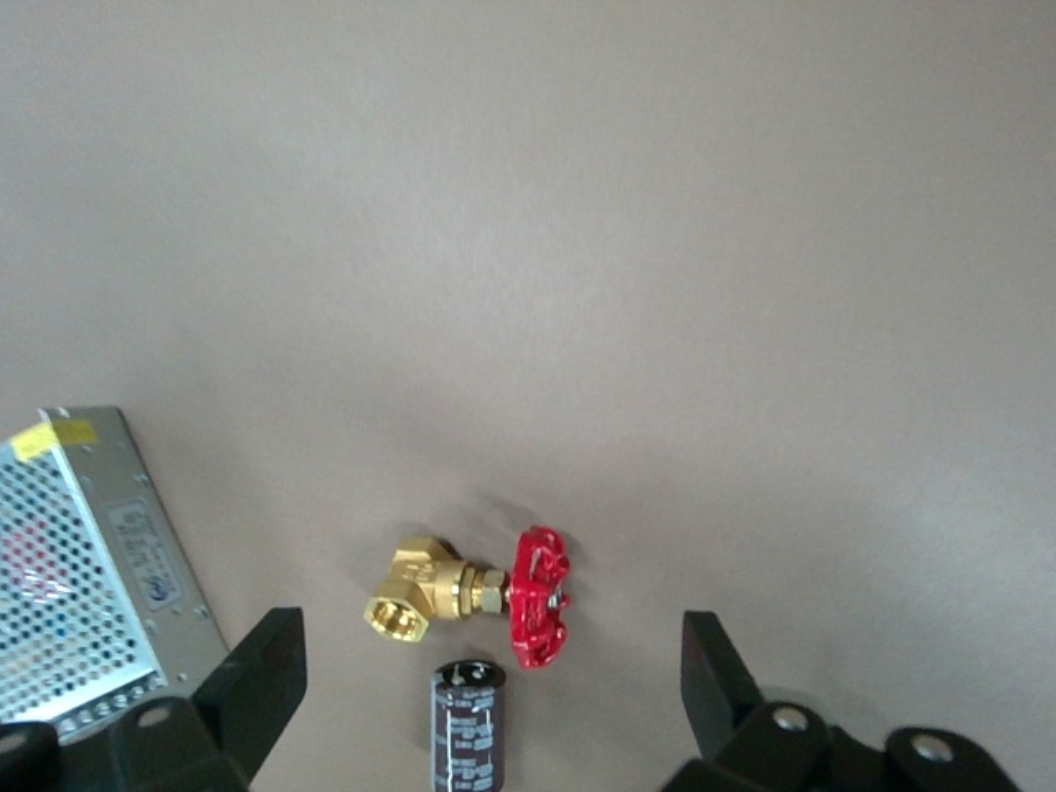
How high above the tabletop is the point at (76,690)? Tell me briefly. It's 3.5 centimetres up.
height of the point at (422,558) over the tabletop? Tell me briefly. It's 1.9 centimetres up.
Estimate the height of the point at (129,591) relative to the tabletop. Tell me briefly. It's 3.5 centimetres up.
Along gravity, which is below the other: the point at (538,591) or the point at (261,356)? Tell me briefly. The point at (261,356) is lower.
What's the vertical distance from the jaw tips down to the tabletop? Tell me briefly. The tips are 10.4 centimetres up.
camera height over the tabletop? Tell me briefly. It's 26.4 centimetres up.
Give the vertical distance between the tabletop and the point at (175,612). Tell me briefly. Its height is 1.8 centimetres.
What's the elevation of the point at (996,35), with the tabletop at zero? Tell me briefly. Its height is 0.0 centimetres.
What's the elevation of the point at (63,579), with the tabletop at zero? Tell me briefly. It's 3.7 centimetres up.
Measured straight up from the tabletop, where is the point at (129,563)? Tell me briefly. Its height is 3.0 centimetres.
